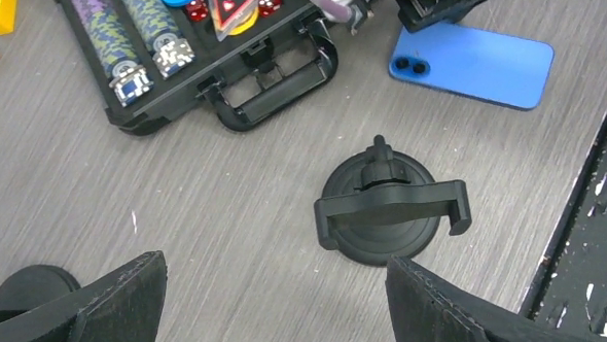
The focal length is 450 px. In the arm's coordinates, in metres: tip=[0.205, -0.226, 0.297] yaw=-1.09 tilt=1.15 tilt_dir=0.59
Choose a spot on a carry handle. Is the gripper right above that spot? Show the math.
Carry handle: at (241, 117)
Going straight down, the gripper lands at: (343, 304)
Error right in the image ≈ -0.097 m
Error up in the image ≈ 0.187 m
Image right, in the arm's axes = (cos(yaw), sin(yaw)) = (cos(-1.09), sin(-1.09)) = (0.462, -0.887)
Image up, in the arm's axes = (-sin(yaw), cos(yaw)) = (0.887, 0.462)
Move = error right * image right + error up * image up = -0.097 * (0.462, -0.887) + 0.187 * (0.887, 0.462) = (0.121, 0.172) m
Target = tip + move = (0.205, -0.226) + (0.121, 0.172) = (0.326, -0.054) m
Length of the move = sqrt(0.121^2 + 0.172^2) = 0.210 m
Lined up (within 0.02 m)? 0.210 >= 0.02, so no
